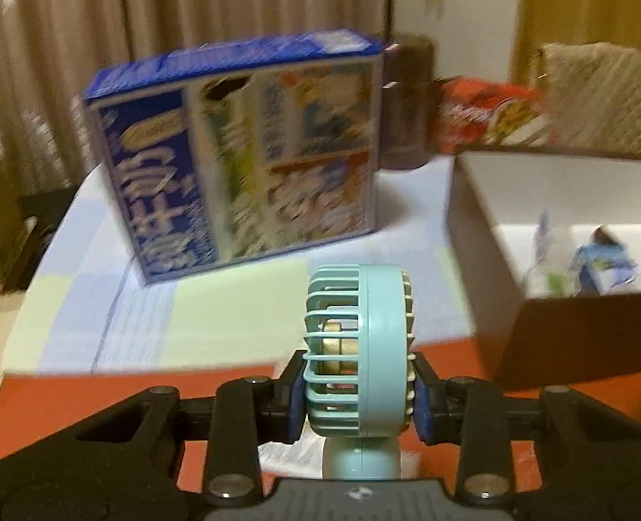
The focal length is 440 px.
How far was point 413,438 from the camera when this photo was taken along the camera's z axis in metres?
0.323

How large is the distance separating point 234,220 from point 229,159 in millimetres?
70

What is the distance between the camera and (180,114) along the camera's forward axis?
362 mm

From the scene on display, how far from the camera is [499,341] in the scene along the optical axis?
0.323 metres

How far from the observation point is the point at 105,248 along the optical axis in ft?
1.712

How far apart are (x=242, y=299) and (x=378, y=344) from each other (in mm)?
343

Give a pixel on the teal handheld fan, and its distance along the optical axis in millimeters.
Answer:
(358,357), 121 millimeters

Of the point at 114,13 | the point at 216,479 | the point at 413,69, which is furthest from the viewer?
the point at 114,13

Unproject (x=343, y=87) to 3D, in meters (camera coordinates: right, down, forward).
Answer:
(0.019, -0.164, 0.391)

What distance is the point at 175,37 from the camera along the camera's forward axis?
1266mm

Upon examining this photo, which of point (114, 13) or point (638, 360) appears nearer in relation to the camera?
point (638, 360)

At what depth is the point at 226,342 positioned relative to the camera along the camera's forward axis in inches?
16.05

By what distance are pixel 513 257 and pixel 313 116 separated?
27.9 centimetres

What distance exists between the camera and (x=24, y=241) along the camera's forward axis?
44.08 inches

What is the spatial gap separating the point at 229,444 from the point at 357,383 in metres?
0.053

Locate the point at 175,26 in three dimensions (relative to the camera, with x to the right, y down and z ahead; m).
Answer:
(-0.493, -0.763, 1.240)

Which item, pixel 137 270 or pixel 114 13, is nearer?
pixel 137 270

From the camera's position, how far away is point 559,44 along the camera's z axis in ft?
2.095
